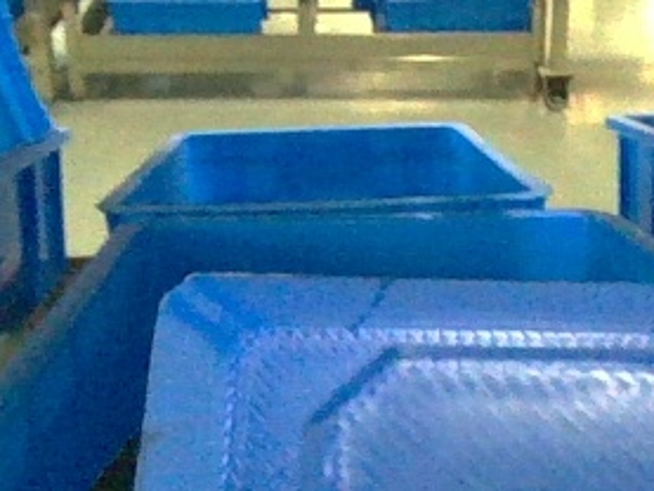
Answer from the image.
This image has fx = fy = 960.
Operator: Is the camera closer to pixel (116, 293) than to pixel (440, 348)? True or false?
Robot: False.
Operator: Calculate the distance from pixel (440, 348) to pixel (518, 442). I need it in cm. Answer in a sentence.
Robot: The vector from pixel (440, 348) to pixel (518, 442) has a length of 0.8 cm.
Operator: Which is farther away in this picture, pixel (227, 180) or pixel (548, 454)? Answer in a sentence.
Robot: Of the two, pixel (227, 180) and pixel (548, 454), the farther is pixel (227, 180).
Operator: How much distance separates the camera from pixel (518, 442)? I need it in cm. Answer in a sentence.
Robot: From where the picture was taken, pixel (518, 442) is about 6.4 cm away.
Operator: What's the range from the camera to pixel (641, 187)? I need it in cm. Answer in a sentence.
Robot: Judging by eye, pixel (641, 187) is 99.0 cm from the camera.
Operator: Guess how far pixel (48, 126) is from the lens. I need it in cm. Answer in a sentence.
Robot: The camera is separated from pixel (48, 126) by 99.7 cm.
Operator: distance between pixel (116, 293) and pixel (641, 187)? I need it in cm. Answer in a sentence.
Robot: The actual distance between pixel (116, 293) and pixel (641, 187) is close to 64.2 cm.
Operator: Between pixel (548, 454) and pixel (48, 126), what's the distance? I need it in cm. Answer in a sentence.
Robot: The vector from pixel (548, 454) to pixel (48, 126) has a length of 99.1 cm.
